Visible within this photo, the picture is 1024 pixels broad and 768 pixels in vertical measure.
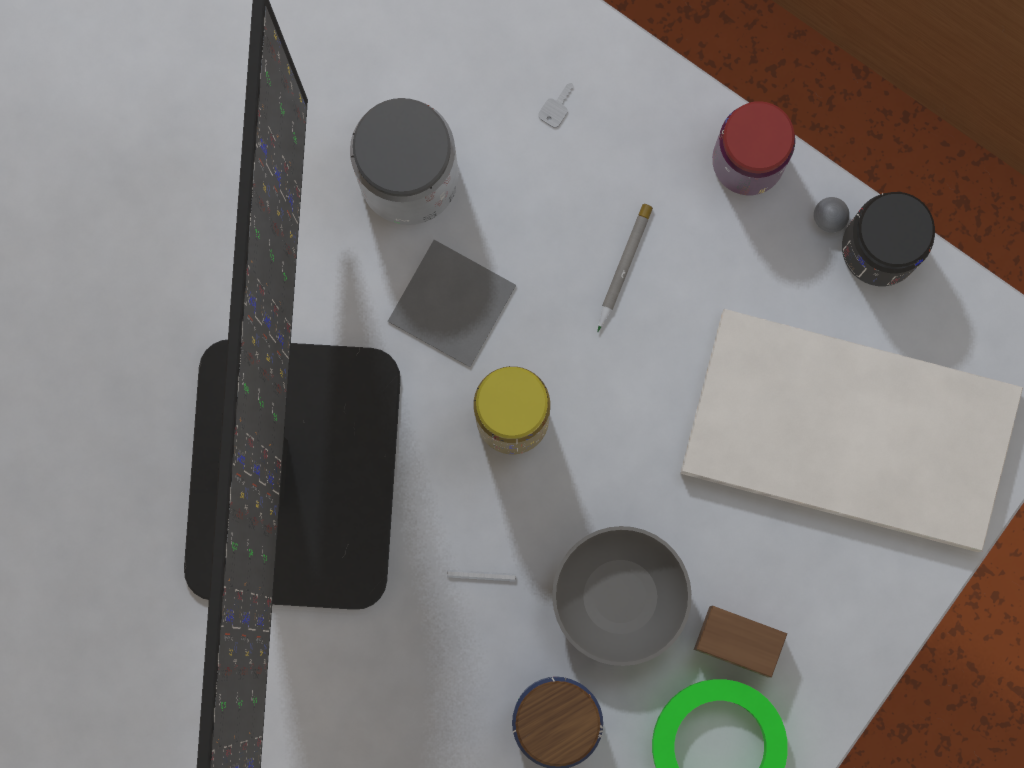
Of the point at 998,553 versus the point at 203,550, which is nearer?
the point at 203,550

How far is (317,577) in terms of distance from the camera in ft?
7.477

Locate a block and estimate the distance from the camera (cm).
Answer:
(740, 641), 224.0 cm

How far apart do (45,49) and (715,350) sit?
0.626m

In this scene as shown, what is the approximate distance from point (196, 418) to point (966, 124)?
111.4 centimetres

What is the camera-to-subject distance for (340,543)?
2282mm

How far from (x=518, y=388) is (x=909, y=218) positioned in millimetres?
350

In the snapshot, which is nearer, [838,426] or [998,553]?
[838,426]

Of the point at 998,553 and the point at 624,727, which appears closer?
the point at 624,727

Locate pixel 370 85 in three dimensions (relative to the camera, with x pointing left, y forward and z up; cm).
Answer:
(12.1, 233.1, 25.5)

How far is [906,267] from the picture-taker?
222.5cm

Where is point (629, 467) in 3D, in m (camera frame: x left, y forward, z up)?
(-0.099, 2.297, -0.070)

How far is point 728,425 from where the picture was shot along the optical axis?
227.5 cm

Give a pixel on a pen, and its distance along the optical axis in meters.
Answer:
(625, 262), 2.305 meters

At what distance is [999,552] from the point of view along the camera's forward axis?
3.028 metres

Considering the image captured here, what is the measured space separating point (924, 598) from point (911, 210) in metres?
0.328

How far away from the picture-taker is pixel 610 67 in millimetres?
2331

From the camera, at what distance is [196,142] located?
2.327m

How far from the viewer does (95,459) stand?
7.546 ft
